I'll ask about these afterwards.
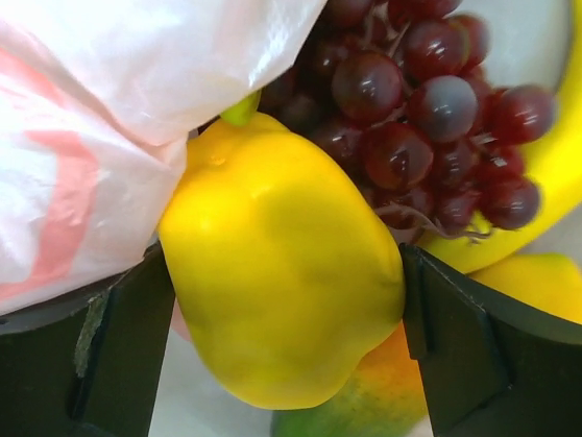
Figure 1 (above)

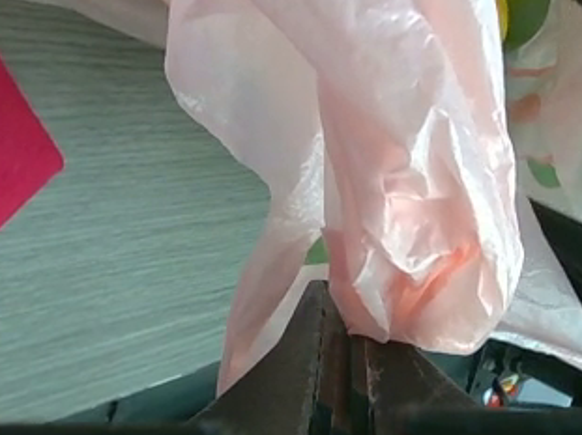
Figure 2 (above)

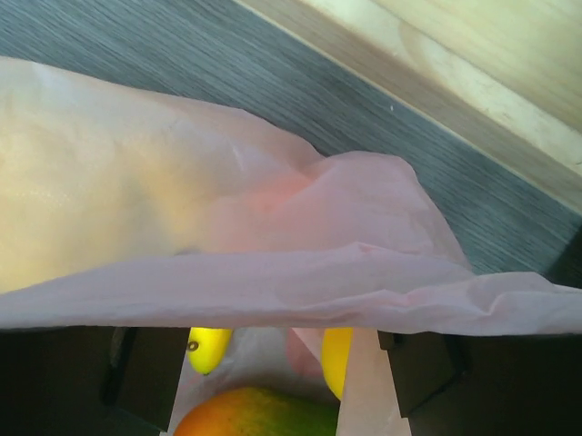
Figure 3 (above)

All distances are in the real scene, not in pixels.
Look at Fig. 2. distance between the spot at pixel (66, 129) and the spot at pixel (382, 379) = 18 centimeters.
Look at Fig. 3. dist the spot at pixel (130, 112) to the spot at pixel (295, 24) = 11 centimeters.
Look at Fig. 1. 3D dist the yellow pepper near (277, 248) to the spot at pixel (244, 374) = 4 centimeters.
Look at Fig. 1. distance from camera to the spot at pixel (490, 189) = 13 centimeters.
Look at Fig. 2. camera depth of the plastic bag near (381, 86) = 11 centimeters.
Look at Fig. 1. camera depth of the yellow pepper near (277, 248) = 11 centimeters.
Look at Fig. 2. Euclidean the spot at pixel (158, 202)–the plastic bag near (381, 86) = 18 centimeters.
